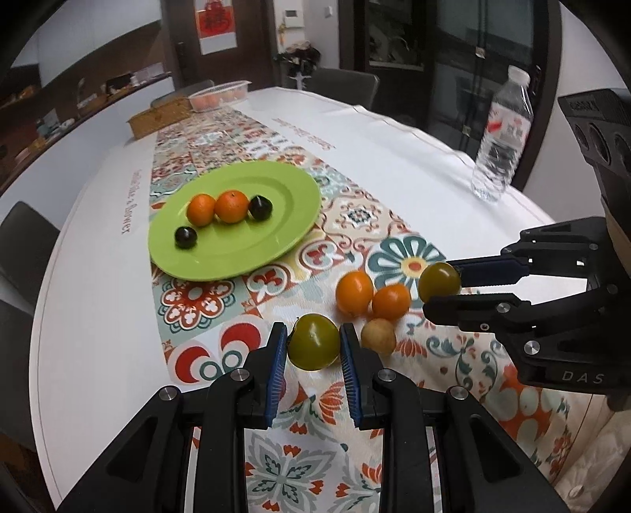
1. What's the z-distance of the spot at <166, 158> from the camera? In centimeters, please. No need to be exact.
46cm
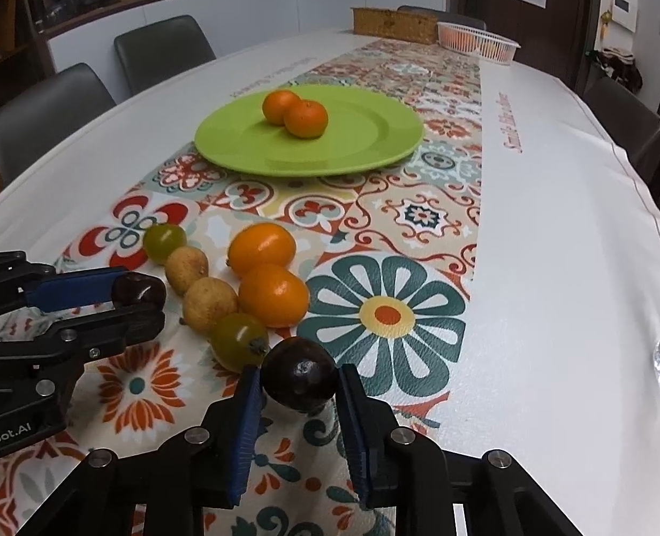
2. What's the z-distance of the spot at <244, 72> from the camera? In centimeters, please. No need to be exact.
52cm
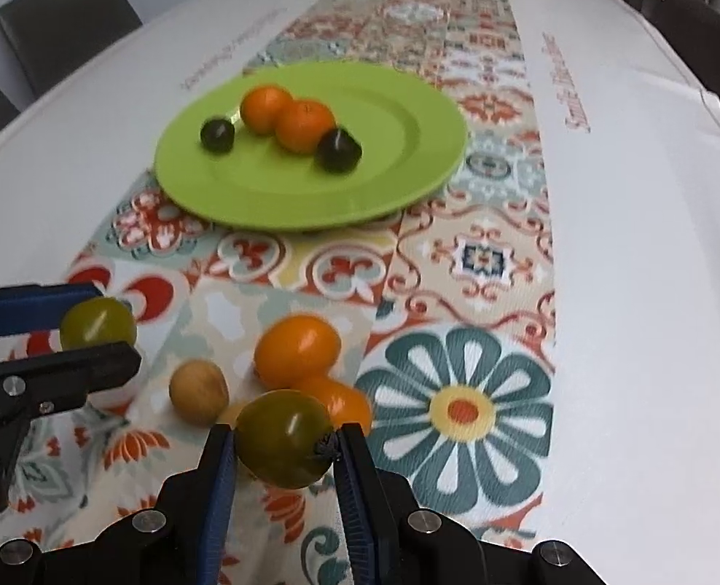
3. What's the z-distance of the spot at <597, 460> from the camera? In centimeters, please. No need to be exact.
17cm
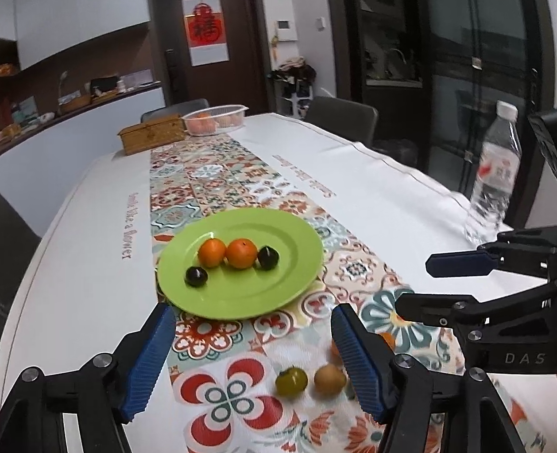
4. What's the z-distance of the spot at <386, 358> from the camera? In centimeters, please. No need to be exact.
8cm
